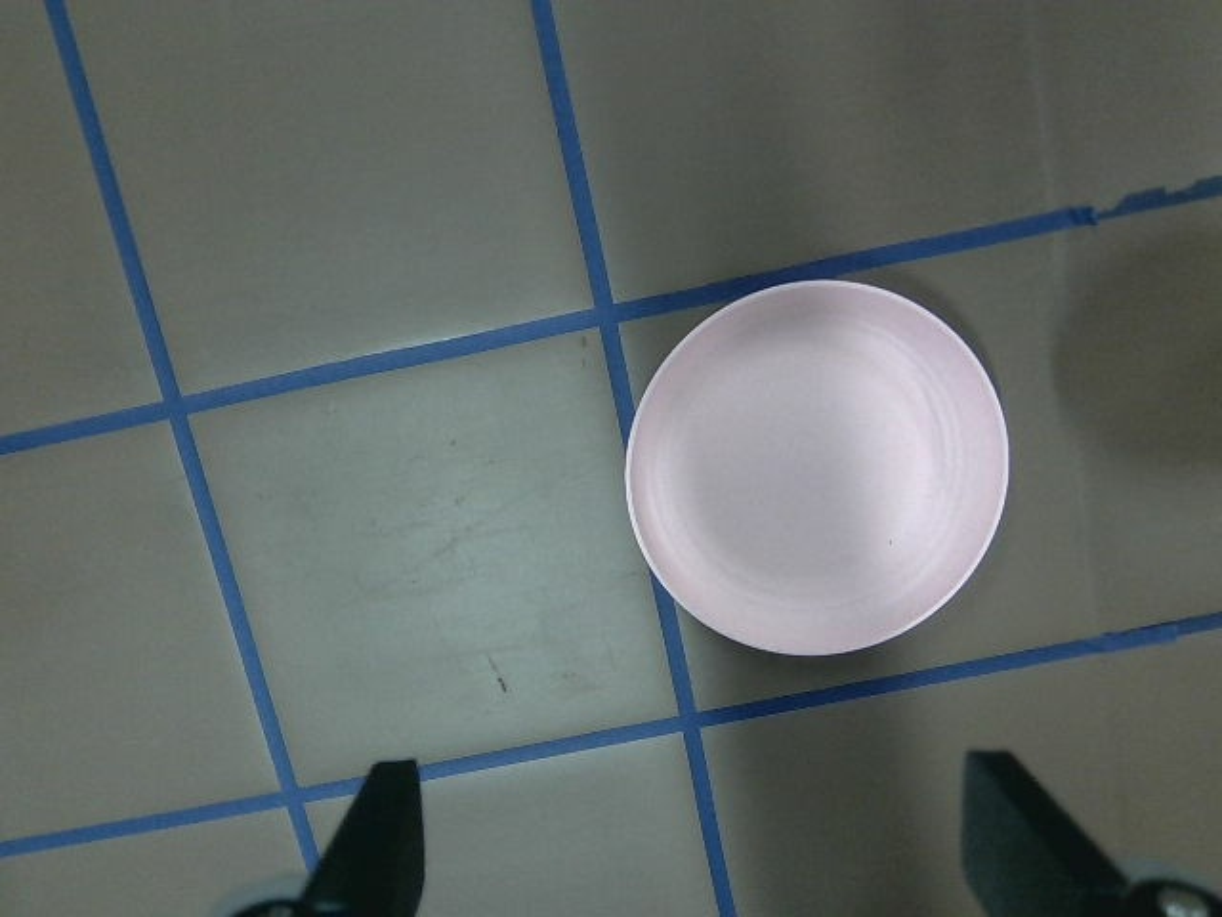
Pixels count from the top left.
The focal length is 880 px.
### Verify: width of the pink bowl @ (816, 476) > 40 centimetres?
no

